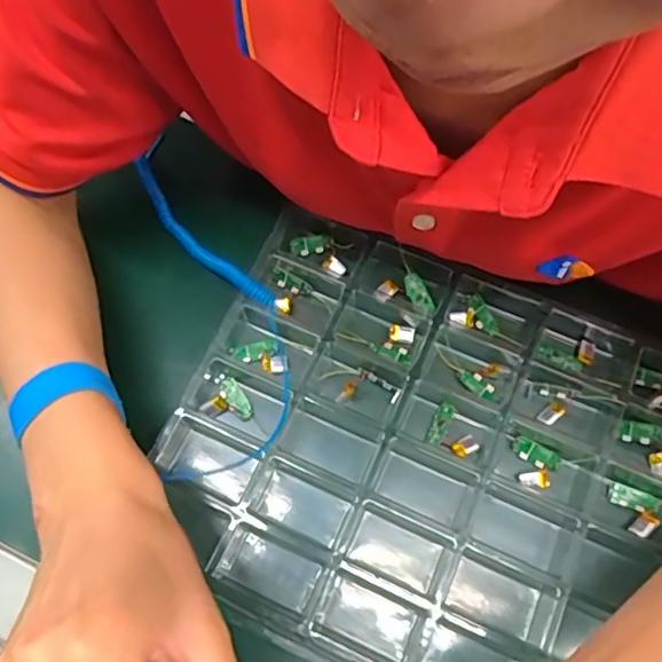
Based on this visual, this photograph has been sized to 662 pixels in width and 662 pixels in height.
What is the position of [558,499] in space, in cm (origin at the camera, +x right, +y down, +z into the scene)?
(13.1, 9.7, 37.4)

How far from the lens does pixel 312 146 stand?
0.311m

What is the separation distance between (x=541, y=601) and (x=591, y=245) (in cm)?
19.3

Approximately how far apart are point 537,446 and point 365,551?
117 mm

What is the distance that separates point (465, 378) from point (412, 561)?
112 millimetres

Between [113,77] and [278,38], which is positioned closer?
[278,38]

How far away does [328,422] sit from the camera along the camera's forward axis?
0.392 metres

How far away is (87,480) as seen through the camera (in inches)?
10.53

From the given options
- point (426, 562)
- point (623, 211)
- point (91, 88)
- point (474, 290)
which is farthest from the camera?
point (474, 290)

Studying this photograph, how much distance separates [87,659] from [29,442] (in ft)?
0.389

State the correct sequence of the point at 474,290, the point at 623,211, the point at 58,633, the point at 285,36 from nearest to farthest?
the point at 58,633 → the point at 285,36 → the point at 623,211 → the point at 474,290

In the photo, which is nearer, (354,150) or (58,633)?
(58,633)

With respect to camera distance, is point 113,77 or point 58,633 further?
point 113,77

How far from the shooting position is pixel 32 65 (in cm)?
29.7

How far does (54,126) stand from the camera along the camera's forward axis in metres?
0.315

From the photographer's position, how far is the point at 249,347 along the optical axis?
40.6 centimetres

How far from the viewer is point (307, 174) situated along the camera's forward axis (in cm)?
33.1

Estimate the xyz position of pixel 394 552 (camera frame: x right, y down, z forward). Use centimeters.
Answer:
(3.6, 12.5, 36.6)

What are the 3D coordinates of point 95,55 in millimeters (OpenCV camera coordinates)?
(-109, -128, 301)

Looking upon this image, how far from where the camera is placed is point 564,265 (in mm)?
326

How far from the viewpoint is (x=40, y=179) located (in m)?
0.336

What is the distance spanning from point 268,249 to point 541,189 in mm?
205

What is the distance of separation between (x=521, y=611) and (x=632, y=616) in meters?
0.094
